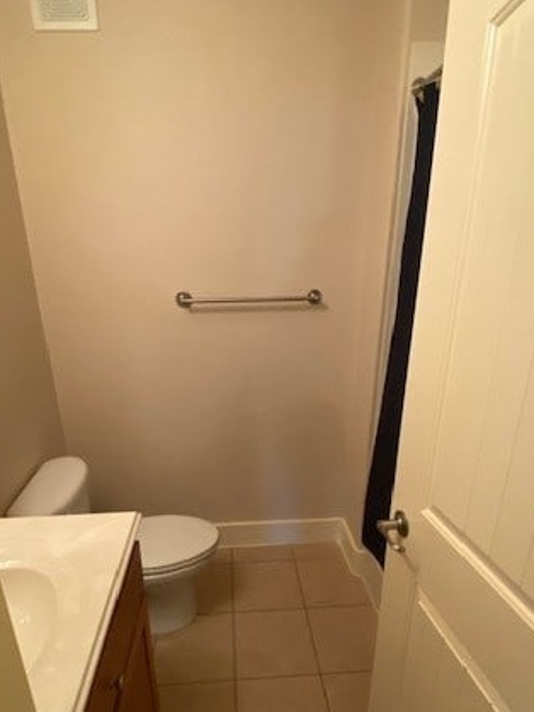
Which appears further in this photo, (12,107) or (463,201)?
(12,107)

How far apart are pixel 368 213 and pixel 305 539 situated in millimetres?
1533

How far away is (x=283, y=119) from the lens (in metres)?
1.81

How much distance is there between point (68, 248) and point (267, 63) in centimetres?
98

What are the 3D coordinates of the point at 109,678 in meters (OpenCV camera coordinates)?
(-0.29, 0.60, 0.75)

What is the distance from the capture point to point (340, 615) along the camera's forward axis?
1.75 m

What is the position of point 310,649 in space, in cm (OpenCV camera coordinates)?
(17, 113, 158)

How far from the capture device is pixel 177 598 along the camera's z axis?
65.6 inches

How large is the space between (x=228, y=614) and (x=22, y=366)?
1.27 m

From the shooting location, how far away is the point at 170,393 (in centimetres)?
197

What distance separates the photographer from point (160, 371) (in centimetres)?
195

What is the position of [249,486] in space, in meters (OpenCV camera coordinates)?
(-0.09, 0.65, 2.13)

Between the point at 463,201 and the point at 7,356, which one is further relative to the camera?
the point at 7,356

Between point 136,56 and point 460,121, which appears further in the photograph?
point 136,56

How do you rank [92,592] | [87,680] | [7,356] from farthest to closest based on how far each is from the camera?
[7,356]
[92,592]
[87,680]

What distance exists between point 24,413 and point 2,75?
114cm

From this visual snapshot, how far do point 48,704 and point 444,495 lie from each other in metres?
0.76

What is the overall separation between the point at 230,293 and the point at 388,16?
103 centimetres

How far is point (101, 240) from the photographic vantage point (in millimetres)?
1821

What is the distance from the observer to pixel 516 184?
0.72m

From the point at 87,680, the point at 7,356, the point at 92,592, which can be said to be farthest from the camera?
the point at 7,356

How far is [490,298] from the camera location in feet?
2.49

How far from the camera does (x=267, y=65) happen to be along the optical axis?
1768 mm
